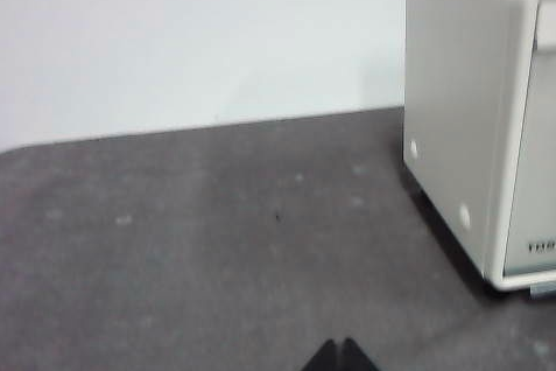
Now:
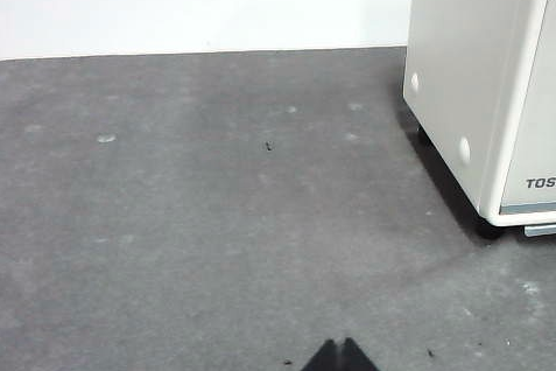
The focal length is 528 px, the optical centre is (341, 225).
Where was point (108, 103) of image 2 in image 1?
[124, 183]
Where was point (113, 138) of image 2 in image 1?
[130, 218]
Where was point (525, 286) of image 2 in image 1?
[535, 347]
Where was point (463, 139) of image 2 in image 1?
[462, 206]
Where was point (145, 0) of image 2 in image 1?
[155, 82]
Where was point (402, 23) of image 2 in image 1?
[399, 85]
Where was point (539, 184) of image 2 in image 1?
[539, 248]
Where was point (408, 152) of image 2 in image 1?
[412, 213]
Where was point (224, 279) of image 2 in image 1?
[241, 357]
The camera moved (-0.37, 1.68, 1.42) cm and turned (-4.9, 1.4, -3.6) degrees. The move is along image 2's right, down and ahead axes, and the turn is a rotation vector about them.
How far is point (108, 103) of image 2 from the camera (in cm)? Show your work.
Match in image 1: (124, 183)
Lens distortion: small
With the camera's turn undone = (124, 183) rotated by (4.9, -1.4, 3.6) degrees = (111, 122)
Shift in y = 122 - 103 = 19 px
Pixels from centre = 122 - 225 = -103 px
Depth = (focal length * move down - pixels from centre * move ahead) / shift = (528 * 1.68 - (-103) * 1.42) / 19 = (887.04 - (-146.26)) / 19 = 1033.3 / 19 = 54.4 cm
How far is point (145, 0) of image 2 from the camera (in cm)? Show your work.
Match in image 1: (155, 82)
Lens distortion: small
With the camera's turn undone = (155, 82) rotated by (4.9, -1.4, 3.6) degrees = (146, 18)
Shift in y = 18 - 0 = 18 px
Pixels from centre = 18 - 225 = -207 px
Depth = (focal length * move down - pixels from centre * move ahead) / shift = (528 * 1.68 - (-207) * 1.42) / 18 = (887.04 - (-293.94)) / 18 = 1180.98 / 18 = 65.6 cm
